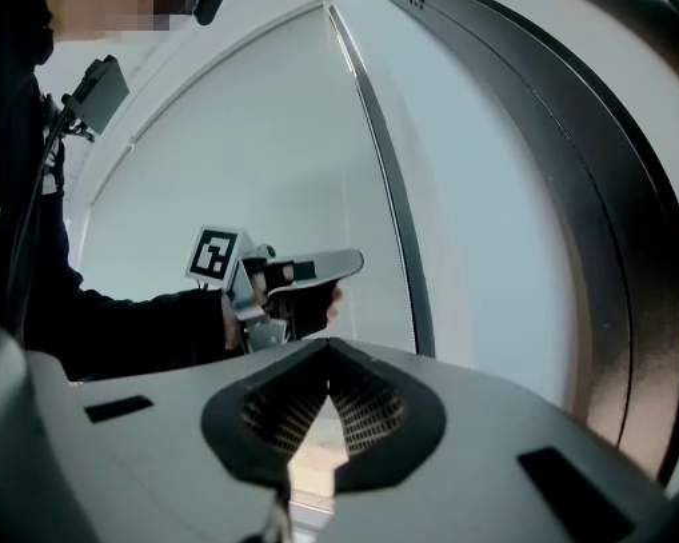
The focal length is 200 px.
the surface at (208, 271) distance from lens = 192 millimeters.
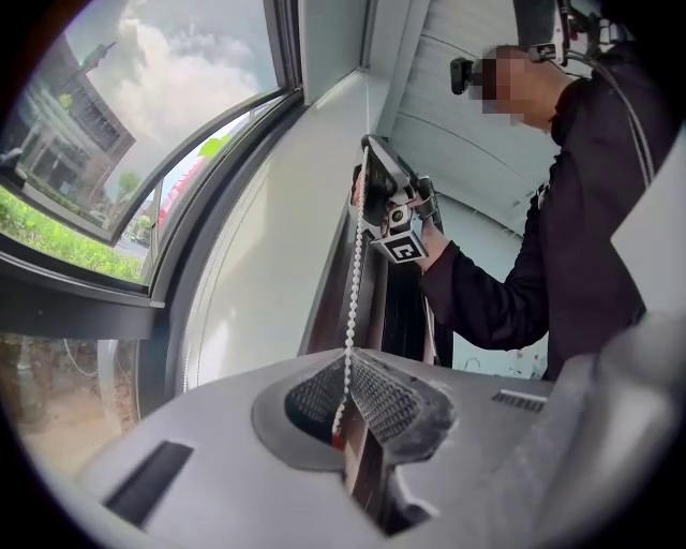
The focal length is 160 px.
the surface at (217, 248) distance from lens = 278 millimeters.
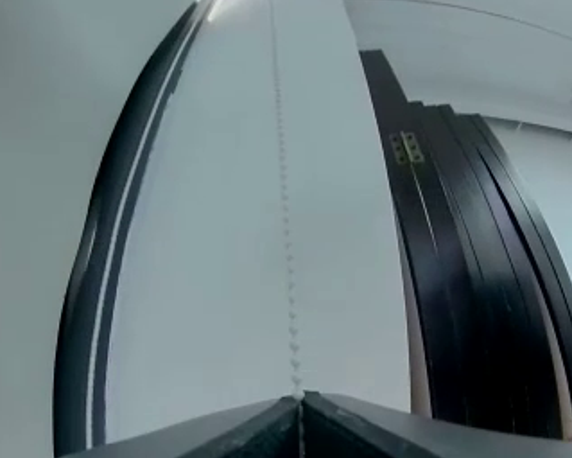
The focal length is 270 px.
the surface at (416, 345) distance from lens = 229 millimeters.
